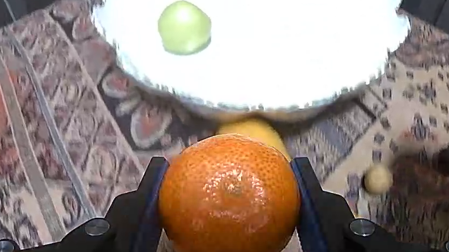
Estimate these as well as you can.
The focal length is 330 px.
between the green round fruit at (x=183, y=25) and the white scalloped bowl at (x=314, y=25) which is further from camera
white scalloped bowl

How about the green round fruit at (x=183, y=25), does it exceed 80 mm across?
no

how far the green round fruit at (x=183, y=25) from the white scalloped bowl at (x=314, y=25)
(in millimeters) Roughly is fine. Just the number.
139

